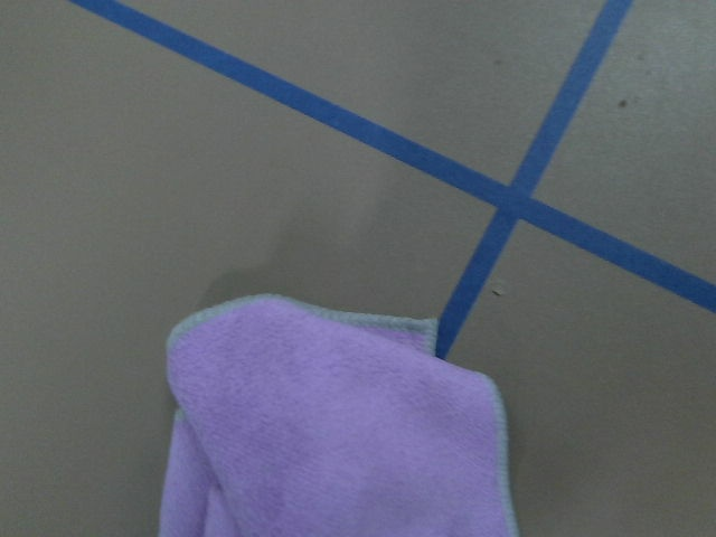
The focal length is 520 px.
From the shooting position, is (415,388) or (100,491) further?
(100,491)

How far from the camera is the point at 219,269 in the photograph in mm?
240

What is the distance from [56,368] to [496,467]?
209 mm

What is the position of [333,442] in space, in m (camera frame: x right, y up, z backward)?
(-0.010, -0.067, -0.199)

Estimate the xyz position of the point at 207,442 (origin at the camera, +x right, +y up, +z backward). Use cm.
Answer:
(-6.0, -6.9, -20.4)

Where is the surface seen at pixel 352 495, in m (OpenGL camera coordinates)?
(-0.002, -0.086, -0.196)

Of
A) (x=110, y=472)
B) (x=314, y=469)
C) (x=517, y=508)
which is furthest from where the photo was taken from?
(x=110, y=472)

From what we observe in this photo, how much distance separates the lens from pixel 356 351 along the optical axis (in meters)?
0.207

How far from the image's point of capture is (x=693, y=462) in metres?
0.209

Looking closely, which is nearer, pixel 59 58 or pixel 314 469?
pixel 314 469

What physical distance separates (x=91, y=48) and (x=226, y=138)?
85 millimetres

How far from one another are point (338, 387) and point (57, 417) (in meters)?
0.148

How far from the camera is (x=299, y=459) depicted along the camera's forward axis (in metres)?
0.198

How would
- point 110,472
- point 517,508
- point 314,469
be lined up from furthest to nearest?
point 110,472 → point 517,508 → point 314,469

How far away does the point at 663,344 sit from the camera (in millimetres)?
211

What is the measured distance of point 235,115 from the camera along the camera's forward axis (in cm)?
24.1

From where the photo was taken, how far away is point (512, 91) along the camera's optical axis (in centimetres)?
22.3

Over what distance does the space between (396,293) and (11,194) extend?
19.8 centimetres

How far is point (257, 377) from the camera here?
0.204m

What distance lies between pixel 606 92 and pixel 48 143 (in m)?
0.260

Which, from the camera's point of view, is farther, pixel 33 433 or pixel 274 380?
pixel 33 433

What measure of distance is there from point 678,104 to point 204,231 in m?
0.212

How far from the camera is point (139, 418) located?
9.61 inches
